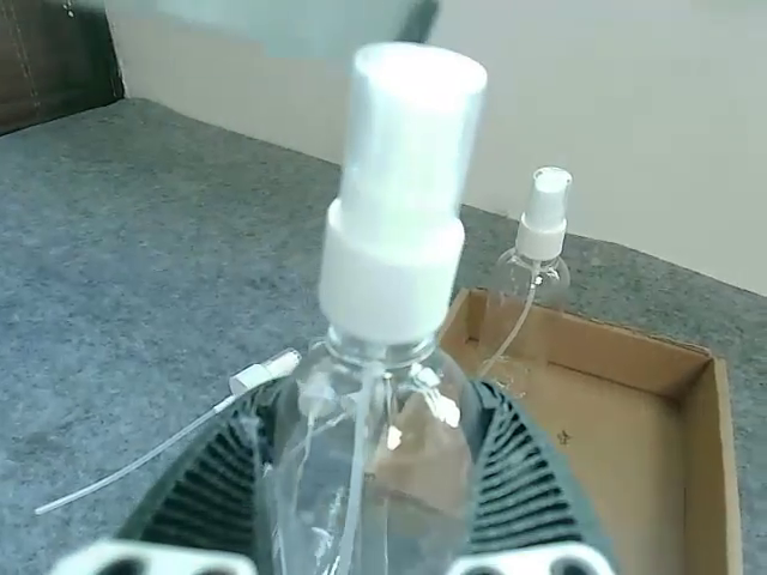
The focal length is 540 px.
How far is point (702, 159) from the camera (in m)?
0.399
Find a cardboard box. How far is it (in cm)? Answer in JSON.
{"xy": [632, 404], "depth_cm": 32.6}
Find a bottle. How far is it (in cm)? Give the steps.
Pixel: (531, 274)
Opposite edges: (493, 269), (565, 291)
Apparent size = sqrt((565 - 493)**2 + (291 - 269)**2) = 75 px
True size ~ 3.9 cm
Distance = focal length * true size / apparent size = 540 * 3.9 / 75 = 28.1 cm
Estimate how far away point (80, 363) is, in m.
0.334
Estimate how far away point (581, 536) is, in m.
0.079
